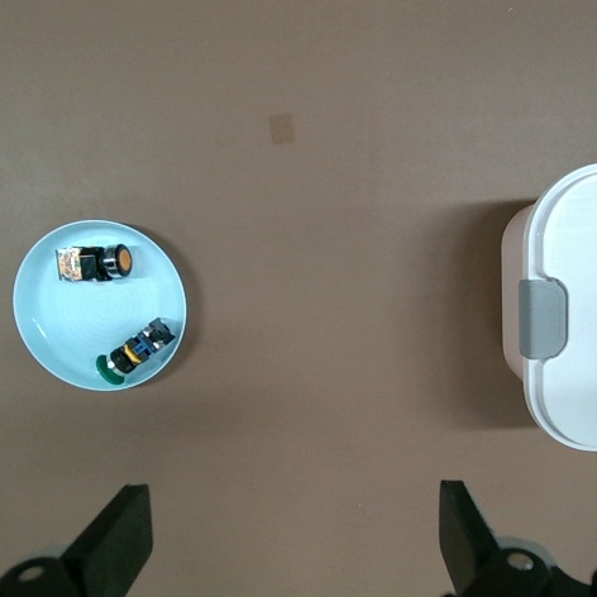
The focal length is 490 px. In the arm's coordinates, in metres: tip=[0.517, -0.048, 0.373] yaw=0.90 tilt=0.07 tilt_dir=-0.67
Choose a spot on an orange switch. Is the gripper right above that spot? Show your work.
Orange switch: pixel (99, 263)
Spot straight below the gripper: (319, 309)
Offset right in the image ≈ -0.226 m
Offset up in the image ≈ 0.058 m
Image right, in the arm's axes = (cos(yaw), sin(yaw)) = (cos(0.90), sin(0.90)) = (0.622, 0.783)
Image up, in the arm's axes = (-sin(yaw), cos(yaw)) = (-0.783, 0.622)
Move = offset right × image right + offset up × image up = -0.226 × (0.622, 0.783) + 0.058 × (-0.783, 0.622) = (-0.186, -0.141) m
Goal = tip + move = (0.517, -0.048) + (-0.186, -0.141) = (0.331, -0.189) m
Length of the move = √((-0.186)² + (-0.141)²) = 0.233 m
Lined up (within 0.02 m)? 0.233 ≥ 0.02, so no
